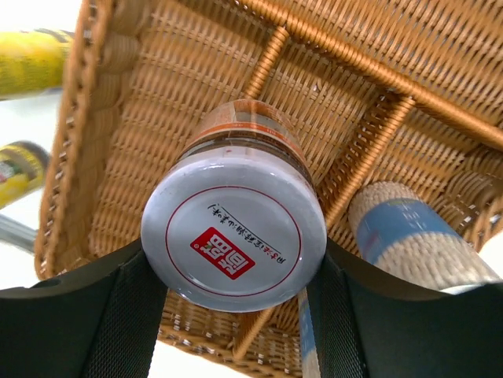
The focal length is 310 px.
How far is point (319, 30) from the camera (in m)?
0.164
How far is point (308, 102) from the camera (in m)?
0.233
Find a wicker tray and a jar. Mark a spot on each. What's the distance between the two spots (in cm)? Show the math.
Wicker tray: pixel (388, 87), depth ≈ 17.5 cm
Jar: pixel (234, 231), depth ≈ 9.9 cm
Offset in the image plane ≈ 11.1 cm
Depth offset = 17.5 - 9.9 = 7.6 cm
Total distance = √(offset in the image plane² + depth offset²) = √(11.1² + 7.6²) = 13.5 cm
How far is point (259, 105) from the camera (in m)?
0.167
